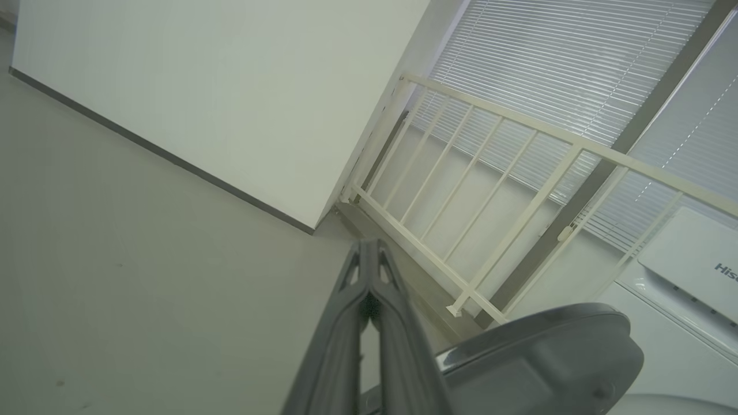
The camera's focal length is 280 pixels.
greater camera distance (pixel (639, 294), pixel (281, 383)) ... pixel (281, 383)
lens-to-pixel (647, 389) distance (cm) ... 35.7
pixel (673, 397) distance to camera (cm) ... 34.3
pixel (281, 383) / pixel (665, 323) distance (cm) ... 78.6
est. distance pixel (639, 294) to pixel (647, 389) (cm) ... 13.0
